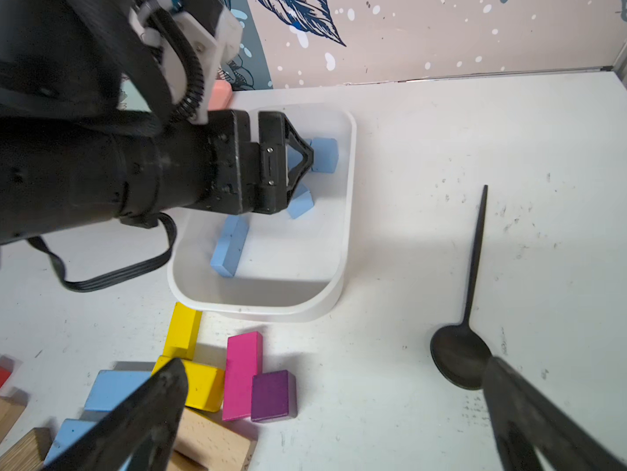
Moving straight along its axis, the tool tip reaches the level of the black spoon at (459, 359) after 9.9 centimeters.
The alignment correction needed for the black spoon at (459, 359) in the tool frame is 9.8 centimeters right and 12.2 centimeters down.
